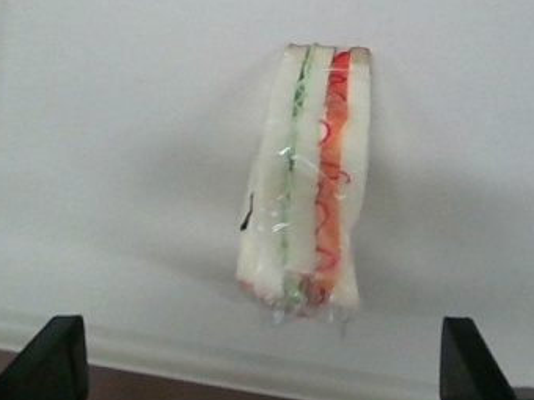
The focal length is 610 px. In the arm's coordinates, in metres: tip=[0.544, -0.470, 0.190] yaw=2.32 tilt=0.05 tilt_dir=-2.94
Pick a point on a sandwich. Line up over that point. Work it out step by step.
Sandwich: at (311, 187)
Going straight down, the gripper lands at: (280, 203)
Gap right in the image ≈ 0.015 m
Gap up in the image ≈ 0.008 m
Image right, in the arm's axes = (cos(yaw), sin(yaw)) = (cos(2.32), sin(2.32)) = (-0.681, 0.732)
Image up, in the arm's axes = (-sin(yaw), cos(yaw)) = (-0.732, -0.681)
Move = gap right × image right + gap up × image up = 0.015 × (-0.681, 0.732) + 0.008 × (-0.732, -0.681) = (-0.016, 0.006) m
Target = tip + move = (0.544, -0.470) + (-0.016, 0.006) = (0.528, -0.464) m
Length of the move = √((-0.016)² + 0.006²) = 0.017 m
Already lined up (within 0.02 m)? 0.017 < 0.02, so yes
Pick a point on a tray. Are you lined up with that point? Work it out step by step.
Tray: at (91, 60)
Going straight down, the gripper lands at: (280, 203)
Gap right in the image ≈ -0.102 m
Gap up in the image ≈ 0.071 m
Image right, in the arm's axes = (cos(yaw), sin(yaw)) = (cos(2.32), sin(2.32)) = (-0.681, 0.732)
Image up, in the arm's axes = (-sin(yaw), cos(yaw)) = (-0.732, -0.681)
Move = gap right × image right + gap up × image up = -0.102 × (-0.681, 0.732) + 0.071 × (-0.732, -0.681) = (0.017, -0.123) m
Target = tip + move = (0.544, -0.470) + (0.017, -0.123) = (0.561, -0.593) m
Length of the move = √(0.017² + (-0.123)²) = 0.124 m
Lined up (within 0.02 m)? 0.124 ≥ 0.02, so no
